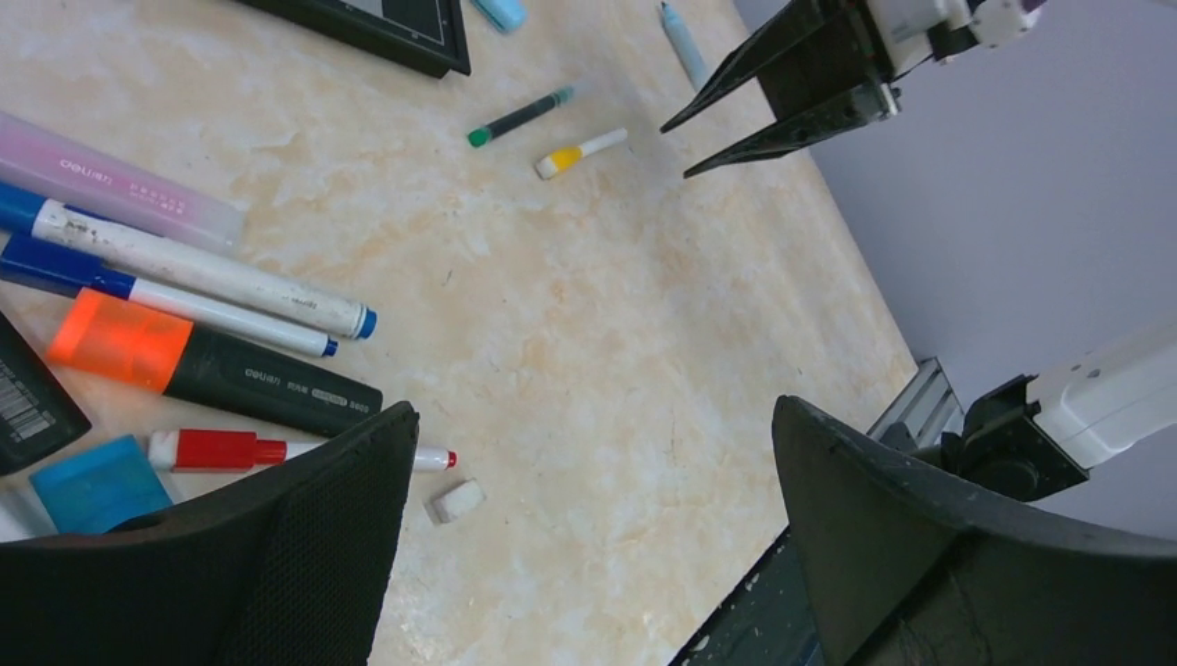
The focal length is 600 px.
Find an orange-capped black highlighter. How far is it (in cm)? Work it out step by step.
Location: (208, 368)
Opposite edges: (206, 405), (226, 334)
Apparent span = sqrt((226 - 206)^2 + (405 - 334)^2) = 74 px
Actual span: about 2.6 cm
Distance from the camera = focal length * actual span / apparent span = 600 * 2.6 / 74 = 21.1 cm
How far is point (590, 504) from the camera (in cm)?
31.6
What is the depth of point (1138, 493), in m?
0.672
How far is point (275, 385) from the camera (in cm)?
21.9
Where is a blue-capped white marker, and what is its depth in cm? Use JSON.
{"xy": [195, 271], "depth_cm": 21.6}
